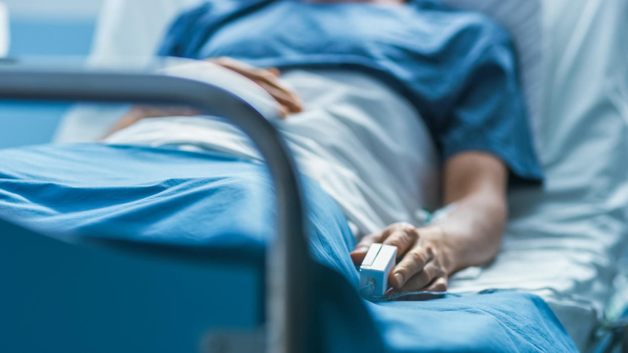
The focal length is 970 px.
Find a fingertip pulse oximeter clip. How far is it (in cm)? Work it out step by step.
Pixel: (376, 269)
Edge pixels: (368, 296), (385, 245)
Apparent size = √((385 − 368)² + (296 − 245)²) = 54 px
Real size ≈ 5.2 cm
Distance from the camera = focal length × real size ÷ apparent size = 970 × 5.2 ÷ 54 = 93.4 cm
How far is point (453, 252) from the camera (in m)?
1.146
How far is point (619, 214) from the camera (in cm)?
136.5
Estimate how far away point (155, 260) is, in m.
0.784
